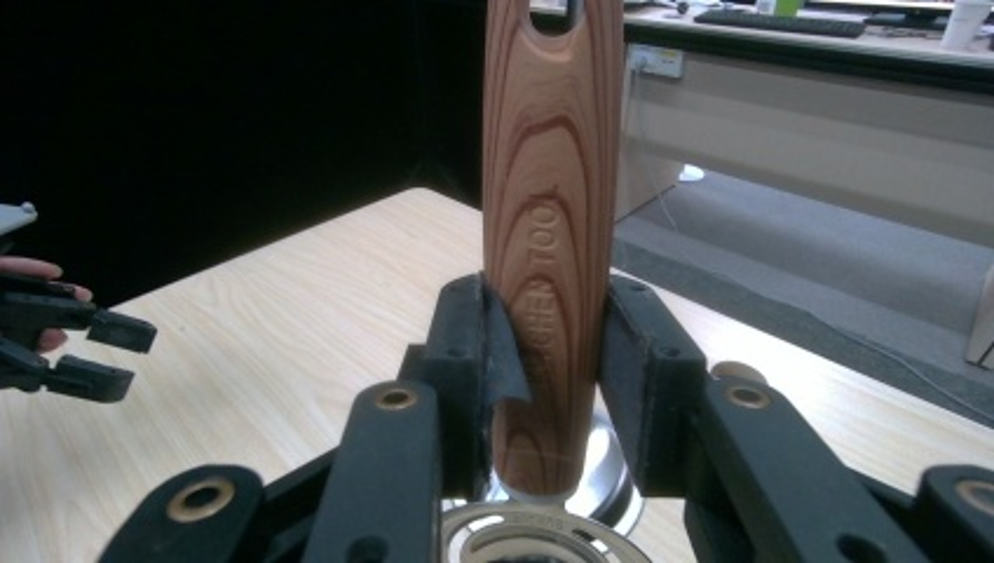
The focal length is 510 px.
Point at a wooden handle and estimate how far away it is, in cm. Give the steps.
Position in the image: (552, 247)
Endpoints: (484, 249), (610, 249)
Size in the image = 610 - 484 = 126 px
Real size ~ 2.3 cm
Distance from the camera = focal length * real size / size in the image = 510 * 2.3 / 126 = 9.3 cm
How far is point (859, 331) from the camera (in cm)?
139.1
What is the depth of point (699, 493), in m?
0.074
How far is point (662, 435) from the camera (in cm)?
7.8
